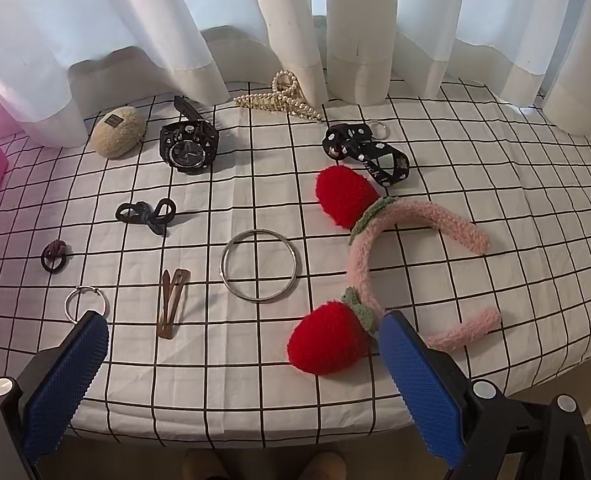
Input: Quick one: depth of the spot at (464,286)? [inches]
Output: The spot at (464,286) is at a depth of 12.1 inches.
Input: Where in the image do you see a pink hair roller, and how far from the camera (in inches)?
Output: I can't answer that: there isn't a pink hair roller in the photo.
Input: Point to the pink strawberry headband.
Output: (360,257)
